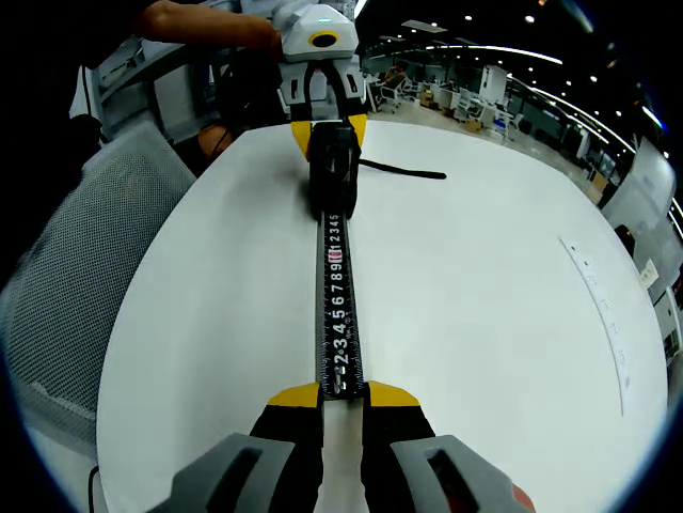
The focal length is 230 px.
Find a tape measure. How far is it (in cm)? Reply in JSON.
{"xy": [339, 363], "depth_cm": 12.2}
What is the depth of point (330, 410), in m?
0.116
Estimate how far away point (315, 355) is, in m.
0.137
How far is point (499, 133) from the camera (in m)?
3.086
